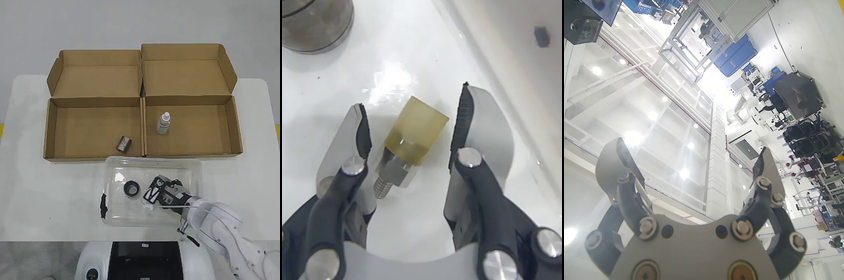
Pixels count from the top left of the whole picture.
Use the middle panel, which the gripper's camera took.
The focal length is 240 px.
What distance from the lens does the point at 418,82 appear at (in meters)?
0.14

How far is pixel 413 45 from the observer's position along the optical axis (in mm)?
141

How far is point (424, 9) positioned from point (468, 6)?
0.092 feet

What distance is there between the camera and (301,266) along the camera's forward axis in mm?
70

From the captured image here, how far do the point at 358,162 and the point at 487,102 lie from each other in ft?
0.20

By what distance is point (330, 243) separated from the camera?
0.07 meters

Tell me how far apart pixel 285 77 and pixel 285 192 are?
0.07m

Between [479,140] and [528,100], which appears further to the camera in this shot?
[528,100]

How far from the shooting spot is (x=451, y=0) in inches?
5.50

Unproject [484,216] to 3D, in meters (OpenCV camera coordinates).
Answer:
(0.018, 0.023, 0.073)

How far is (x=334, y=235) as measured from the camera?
68 mm

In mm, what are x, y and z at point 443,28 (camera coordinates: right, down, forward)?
(12, -71, 142)

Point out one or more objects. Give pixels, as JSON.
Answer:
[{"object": "small fitting", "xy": [414, 135]}]

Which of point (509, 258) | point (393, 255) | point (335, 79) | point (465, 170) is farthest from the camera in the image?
point (393, 255)

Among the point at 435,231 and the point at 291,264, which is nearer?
the point at 291,264

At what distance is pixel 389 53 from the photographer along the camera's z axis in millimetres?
140

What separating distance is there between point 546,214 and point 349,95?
155 millimetres

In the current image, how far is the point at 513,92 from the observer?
0.15 metres
